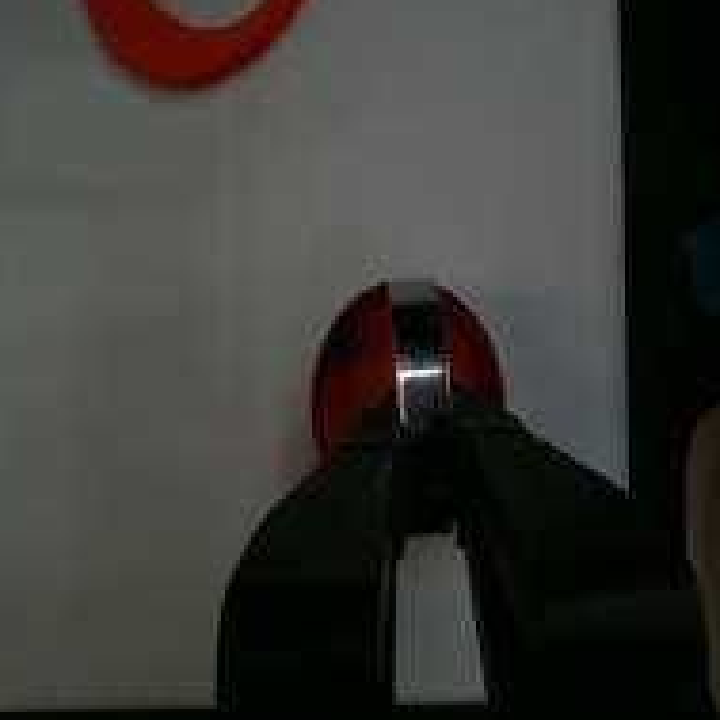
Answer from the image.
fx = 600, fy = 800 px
Say the depth of the spot at (x=264, y=62). No need to be exact. Answer: Estimated at 200 mm.
depth check: the spot at (x=436, y=638) beyond the spot at (x=531, y=573)? Answer: Yes
need distance the spot at (x=234, y=51) to the spot at (x=531, y=573)
No need to be exact. Answer: Around 166 mm, point to point.
What's the range from the camera to the spot at (x=455, y=657)? No need to be exact. Answer: Close to 197 mm.
Could you estimate how far the spot at (x=13, y=47) is from the camera? No need to be exact. Answer: I'd estimate 200 mm.
Given 140 mm, is the spot at (x=234, y=51) nearer the camera than that? Answer: No
Give me the range from the camera to the spot at (x=20, y=135). No need to be exact. Answer: 199 mm, roughly.
